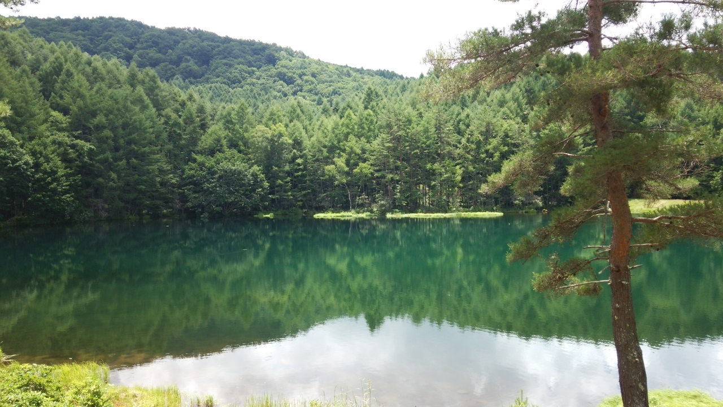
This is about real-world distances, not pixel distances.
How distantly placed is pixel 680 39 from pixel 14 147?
45.1m

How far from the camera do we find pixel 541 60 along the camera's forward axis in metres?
7.09

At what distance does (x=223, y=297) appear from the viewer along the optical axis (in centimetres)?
1705

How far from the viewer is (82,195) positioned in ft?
154

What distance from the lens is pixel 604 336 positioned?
1188cm

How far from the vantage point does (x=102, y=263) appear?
23.6 meters

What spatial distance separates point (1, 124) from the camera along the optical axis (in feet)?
123

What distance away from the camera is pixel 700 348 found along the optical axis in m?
10.9

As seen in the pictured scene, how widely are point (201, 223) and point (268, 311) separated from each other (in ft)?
121

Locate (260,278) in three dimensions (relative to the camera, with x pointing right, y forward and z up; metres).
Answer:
(-4.59, 20.64, -3.41)

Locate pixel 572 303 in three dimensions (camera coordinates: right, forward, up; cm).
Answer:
(692, 1496, -329)

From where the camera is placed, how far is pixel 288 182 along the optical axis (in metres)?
59.6

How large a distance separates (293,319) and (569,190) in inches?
398

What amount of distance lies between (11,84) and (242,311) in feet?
138

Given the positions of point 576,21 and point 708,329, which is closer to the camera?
point 576,21

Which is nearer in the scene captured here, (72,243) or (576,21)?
(576,21)

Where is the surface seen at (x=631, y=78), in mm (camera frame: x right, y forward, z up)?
(3487, 5898, 1618)

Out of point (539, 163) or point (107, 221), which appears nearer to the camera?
point (539, 163)

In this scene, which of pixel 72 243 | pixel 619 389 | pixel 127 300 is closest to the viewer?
pixel 619 389

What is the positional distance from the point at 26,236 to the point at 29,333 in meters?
26.5

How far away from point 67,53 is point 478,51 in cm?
6778

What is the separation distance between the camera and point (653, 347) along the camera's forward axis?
11008mm

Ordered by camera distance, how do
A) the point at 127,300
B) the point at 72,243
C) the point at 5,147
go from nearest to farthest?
the point at 127,300 < the point at 72,243 < the point at 5,147
